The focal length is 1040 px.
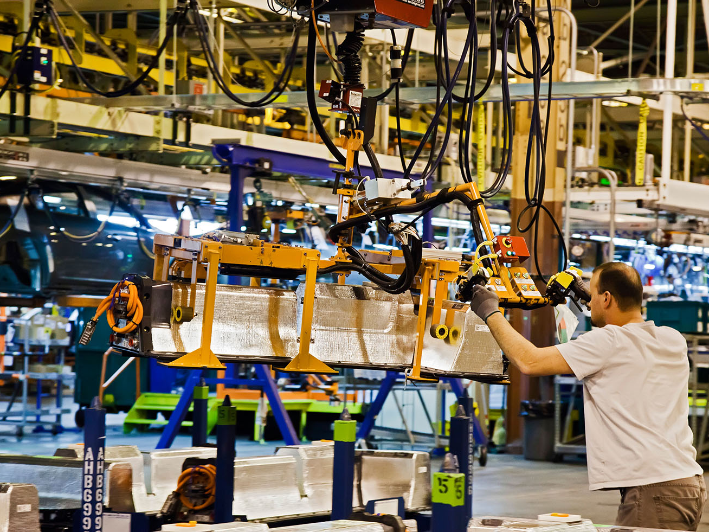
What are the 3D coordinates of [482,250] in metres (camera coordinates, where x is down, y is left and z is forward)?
(-0.06, -0.54, 4.41)

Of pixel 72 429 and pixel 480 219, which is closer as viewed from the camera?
pixel 480 219

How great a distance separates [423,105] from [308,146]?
359 centimetres

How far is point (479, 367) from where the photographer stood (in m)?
5.64

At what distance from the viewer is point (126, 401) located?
14.1m

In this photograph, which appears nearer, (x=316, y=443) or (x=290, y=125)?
(x=316, y=443)

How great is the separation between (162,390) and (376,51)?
219 inches

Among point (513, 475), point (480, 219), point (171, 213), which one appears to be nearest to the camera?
point (480, 219)

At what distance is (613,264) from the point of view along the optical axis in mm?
3821

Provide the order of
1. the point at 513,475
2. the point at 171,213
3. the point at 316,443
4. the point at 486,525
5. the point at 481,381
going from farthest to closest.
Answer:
the point at 171,213 > the point at 513,475 > the point at 316,443 > the point at 481,381 > the point at 486,525

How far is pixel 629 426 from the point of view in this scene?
12.0 feet

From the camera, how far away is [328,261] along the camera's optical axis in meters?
5.20

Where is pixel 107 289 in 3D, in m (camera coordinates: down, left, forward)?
(0.28, 2.88, 12.14)

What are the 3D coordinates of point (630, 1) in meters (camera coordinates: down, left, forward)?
(-3.88, -4.04, 15.31)

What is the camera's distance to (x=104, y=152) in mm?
11048

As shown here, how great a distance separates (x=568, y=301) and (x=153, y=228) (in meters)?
6.98

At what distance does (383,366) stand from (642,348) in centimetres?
203

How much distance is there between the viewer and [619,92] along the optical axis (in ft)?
26.4

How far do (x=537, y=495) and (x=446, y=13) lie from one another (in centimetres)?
525

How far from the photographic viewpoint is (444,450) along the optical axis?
33.0ft

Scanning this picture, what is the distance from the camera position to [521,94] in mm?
7984

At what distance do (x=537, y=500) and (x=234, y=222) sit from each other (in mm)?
3417
